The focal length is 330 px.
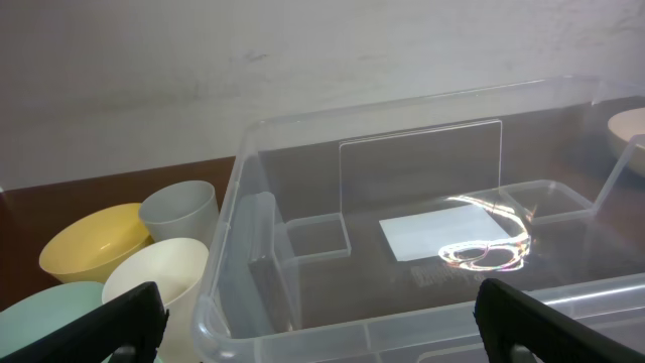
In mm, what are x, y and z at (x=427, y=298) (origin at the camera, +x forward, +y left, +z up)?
(290, -92, -104)

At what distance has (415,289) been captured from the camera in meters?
0.300

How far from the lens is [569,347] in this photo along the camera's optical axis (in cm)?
6.2

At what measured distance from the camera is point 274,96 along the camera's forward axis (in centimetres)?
58.1

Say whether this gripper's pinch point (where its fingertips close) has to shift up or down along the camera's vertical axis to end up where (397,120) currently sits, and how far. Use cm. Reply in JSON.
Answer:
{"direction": "up", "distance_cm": 10.0}

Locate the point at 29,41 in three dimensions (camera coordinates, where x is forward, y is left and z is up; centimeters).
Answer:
(50.9, 46.2, 22.0)

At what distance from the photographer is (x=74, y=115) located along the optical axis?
0.566 metres

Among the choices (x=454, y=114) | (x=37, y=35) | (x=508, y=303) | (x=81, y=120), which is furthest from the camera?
(x=81, y=120)

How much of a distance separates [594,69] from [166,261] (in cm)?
77.7

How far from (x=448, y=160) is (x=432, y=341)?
28.5cm

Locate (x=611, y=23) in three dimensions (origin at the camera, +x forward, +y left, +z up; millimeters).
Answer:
(575, -508, 281)

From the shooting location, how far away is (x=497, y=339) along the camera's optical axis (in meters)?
0.085

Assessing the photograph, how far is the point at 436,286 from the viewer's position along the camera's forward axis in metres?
0.301

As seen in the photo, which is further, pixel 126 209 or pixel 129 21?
pixel 129 21

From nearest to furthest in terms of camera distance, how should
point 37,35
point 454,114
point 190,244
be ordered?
point 190,244
point 454,114
point 37,35

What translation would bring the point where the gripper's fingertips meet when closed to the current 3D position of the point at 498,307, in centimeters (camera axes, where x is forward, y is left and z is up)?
(-1.1, -4.6, 0.1)

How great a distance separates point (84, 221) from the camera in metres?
0.389

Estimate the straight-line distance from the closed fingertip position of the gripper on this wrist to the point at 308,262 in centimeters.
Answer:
25.9

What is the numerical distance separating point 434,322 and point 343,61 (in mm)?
506

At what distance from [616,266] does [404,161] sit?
21.7cm

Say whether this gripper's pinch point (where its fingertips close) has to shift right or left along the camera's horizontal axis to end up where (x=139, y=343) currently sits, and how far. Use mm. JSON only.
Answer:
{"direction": "left", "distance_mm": 47}

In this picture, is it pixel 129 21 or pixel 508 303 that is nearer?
pixel 508 303

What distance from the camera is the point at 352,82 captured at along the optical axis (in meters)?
0.582

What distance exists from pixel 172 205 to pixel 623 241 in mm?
462

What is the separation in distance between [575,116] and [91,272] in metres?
0.532

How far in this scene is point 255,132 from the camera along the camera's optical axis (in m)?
0.341

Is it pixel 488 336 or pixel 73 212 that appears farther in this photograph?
pixel 73 212
